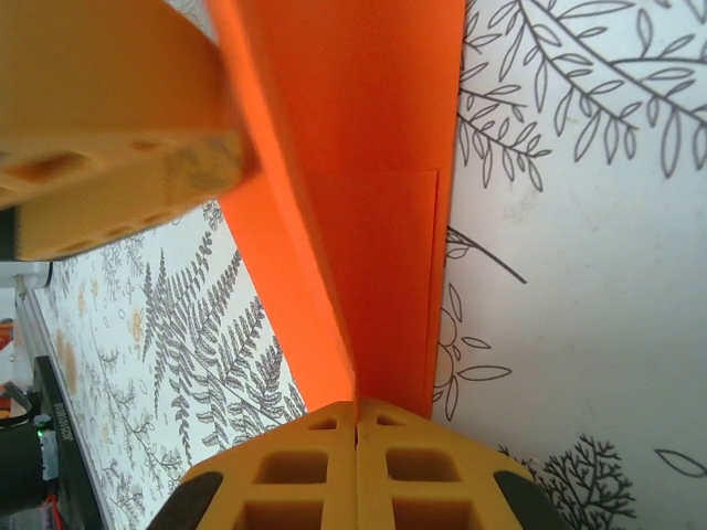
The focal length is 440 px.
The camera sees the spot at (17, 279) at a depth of 36.3 centimeters.
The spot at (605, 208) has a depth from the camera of 6.3 centimeters.
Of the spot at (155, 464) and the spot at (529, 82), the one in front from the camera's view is the spot at (529, 82).
